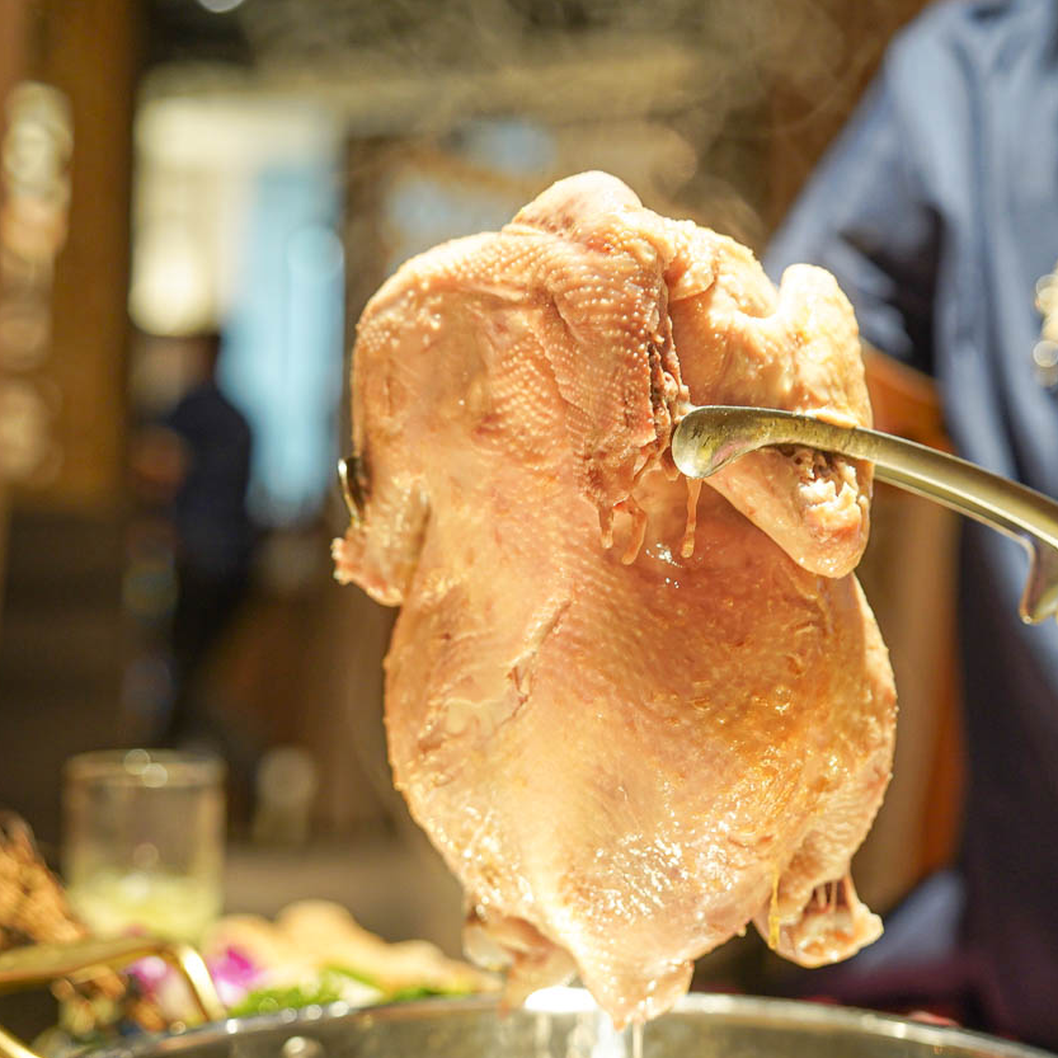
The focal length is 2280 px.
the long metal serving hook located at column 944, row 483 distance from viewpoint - 73 cm
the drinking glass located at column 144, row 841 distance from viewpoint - 114 cm
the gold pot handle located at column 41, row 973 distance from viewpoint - 84 cm
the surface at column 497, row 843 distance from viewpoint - 79 cm
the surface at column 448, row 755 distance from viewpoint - 78 cm
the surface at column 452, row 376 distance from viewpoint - 76 cm
